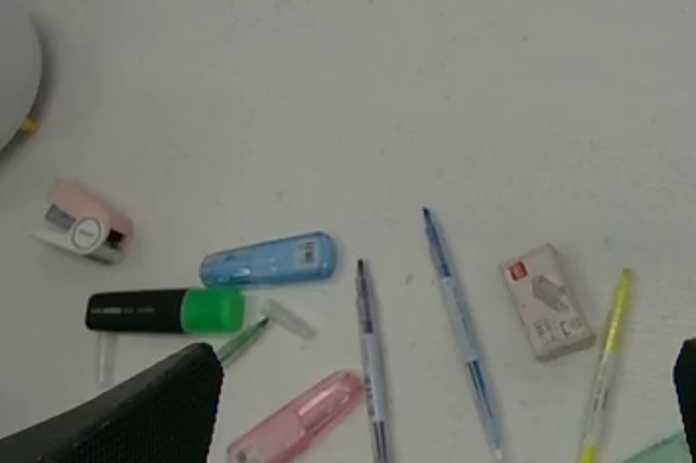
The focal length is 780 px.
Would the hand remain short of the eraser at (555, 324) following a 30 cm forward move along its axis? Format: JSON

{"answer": false}

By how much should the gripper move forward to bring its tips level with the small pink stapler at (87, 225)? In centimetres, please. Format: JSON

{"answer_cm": 23.2}

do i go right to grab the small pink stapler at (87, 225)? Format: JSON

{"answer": false}

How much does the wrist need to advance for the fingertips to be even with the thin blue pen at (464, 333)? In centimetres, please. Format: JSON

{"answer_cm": 15.1}

